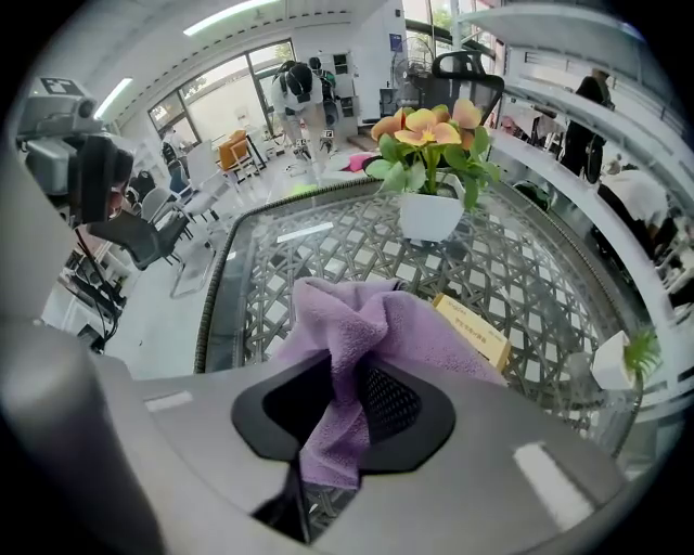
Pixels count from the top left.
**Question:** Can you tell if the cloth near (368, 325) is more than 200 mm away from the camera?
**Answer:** no

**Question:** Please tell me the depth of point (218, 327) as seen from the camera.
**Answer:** Around 165 mm.

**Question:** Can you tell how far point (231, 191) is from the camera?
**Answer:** That's 2177 mm.

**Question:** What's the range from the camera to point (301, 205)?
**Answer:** That's 297 mm.

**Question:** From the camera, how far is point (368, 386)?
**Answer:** 85 mm or so.

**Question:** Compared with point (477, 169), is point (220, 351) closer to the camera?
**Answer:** no

